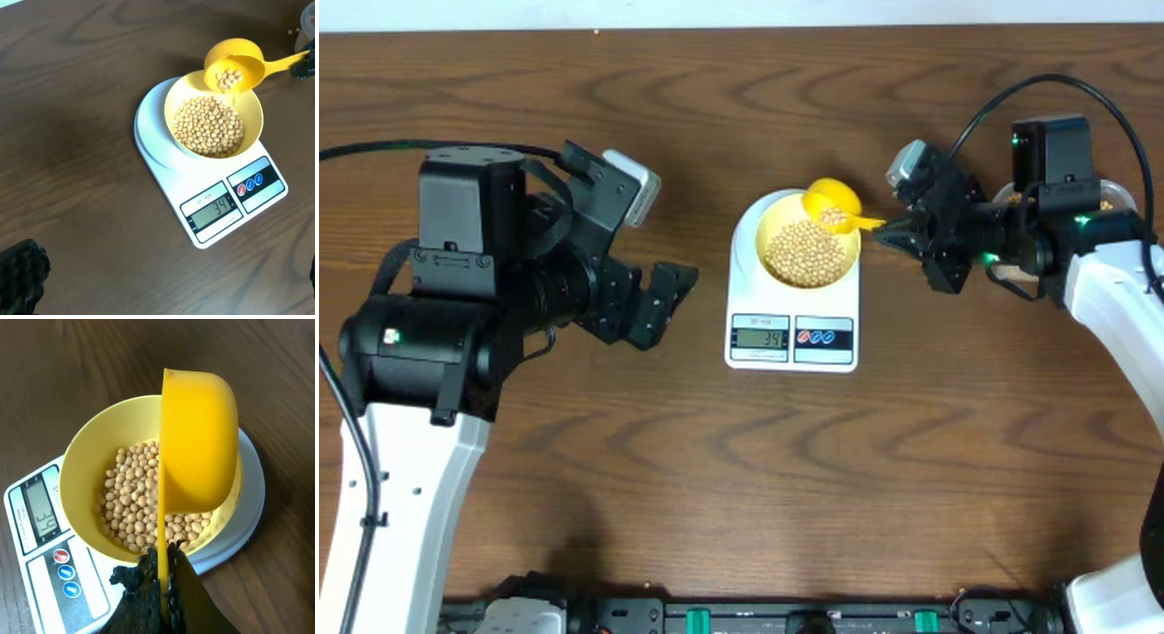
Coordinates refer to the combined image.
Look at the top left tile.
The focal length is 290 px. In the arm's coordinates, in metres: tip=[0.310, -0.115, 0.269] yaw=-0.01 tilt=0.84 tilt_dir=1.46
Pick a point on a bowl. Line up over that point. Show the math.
Bowl: pixel (252, 122)
Going straight down, the gripper lands at: (155, 267)
Gap right in the picture: about 0.114 m
Gap up in the picture: about 0.173 m
Picture right, in the arm's axes = (cos(yaw), sin(yaw)) = (cos(-0.01), sin(-0.01)) = (1.000, -0.010)
Picture up, in the arm's axes = (-sin(yaw), cos(yaw)) = (0.010, 1.000)
Move = gap right * picture right + gap up * picture up = 0.114 * (1.000, -0.010) + 0.173 * (0.010, 1.000) = (0.116, 0.172) m
Goal = tip + move = (0.310, -0.115) + (0.116, 0.172) = (0.426, 0.057) m
Distance to move = sqrt(0.116^2 + 0.172^2) = 0.207 m
Lined up before the move (within 0.02 m)? 0.207 >= 0.02, so no
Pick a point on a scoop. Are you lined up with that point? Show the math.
Scoop: pixel (234, 67)
Going straight down, the gripper lands at: (155, 267)
Gap right in the picture: about 0.071 m
Gap up in the picture: about 0.195 m
Picture right, in the arm's axes = (cos(yaw), sin(yaw)) = (cos(-0.01), sin(-0.01)) = (1.000, -0.010)
Picture up, in the arm's axes = (-sin(yaw), cos(yaw)) = (0.010, 1.000)
Move = gap right * picture right + gap up * picture up = 0.071 * (1.000, -0.010) + 0.195 * (0.010, 1.000) = (0.073, 0.194) m
Goal = tip + move = (0.310, -0.115) + (0.073, 0.194) = (0.383, 0.079) m
Distance to move = sqrt(0.073^2 + 0.194^2) = 0.207 m
Lined up (within 0.02 m)? 0.207 >= 0.02, so no
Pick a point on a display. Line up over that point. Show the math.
Display: pixel (213, 208)
Going straight down, the gripper lands at: (155, 267)
Gap right in the picture: about 0.071 m
Gap up in the picture: about 0.072 m
Picture right, in the arm's axes = (cos(yaw), sin(yaw)) = (cos(-0.01), sin(-0.01)) = (1.000, -0.010)
Picture up, in the arm's axes = (-sin(yaw), cos(yaw)) = (0.010, 1.000)
Move = gap right * picture right + gap up * picture up = 0.071 * (1.000, -0.010) + 0.072 * (0.010, 1.000) = (0.072, 0.071) m
Goal = tip + move = (0.310, -0.115) + (0.072, 0.071) = (0.382, -0.044) m
Distance to move = sqrt(0.072^2 + 0.071^2) = 0.101 m
Lined up before the move (within 0.02 m)? 0.101 >= 0.02, so no
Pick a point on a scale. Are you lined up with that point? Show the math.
Scale: pixel (152, 139)
Going straight down, the gripper lands at: (155, 267)
Gap right in the picture: about -0.011 m
Gap up in the picture: about 0.154 m
Picture right, in the arm's axes = (cos(yaw), sin(yaw)) = (cos(-0.01), sin(-0.01)) = (1.000, -0.010)
Picture up, in the arm's axes = (-sin(yaw), cos(yaw)) = (0.010, 1.000)
Move = gap right * picture right + gap up * picture up = -0.011 * (1.000, -0.010) + 0.154 * (0.010, 1.000) = (-0.009, 0.154) m
Goal = tip + move = (0.310, -0.115) + (-0.009, 0.154) = (0.301, 0.039) m
Distance to move = sqrt((-0.009)^2 + 0.154^2) = 0.154 m
Lined up (within 0.02 m)? 0.154 >= 0.02, so no
